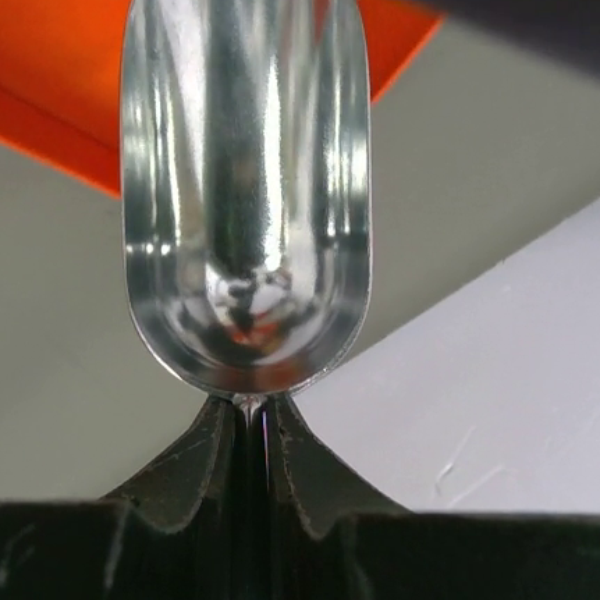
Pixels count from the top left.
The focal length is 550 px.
distance from fingertips to the orange tray located at x=11, y=56? Answer in a sentence. Answer: From the fingertips, the distance to the orange tray located at x=11, y=56 comes to 145 millimetres.
Along the direction of approach, how far does the shiny metal scoop located at x=247, y=75 lie ahead of the tips? Answer in a sentence. Answer: The gripper's remaining advance to be level with the shiny metal scoop located at x=247, y=75 is 39 millimetres.
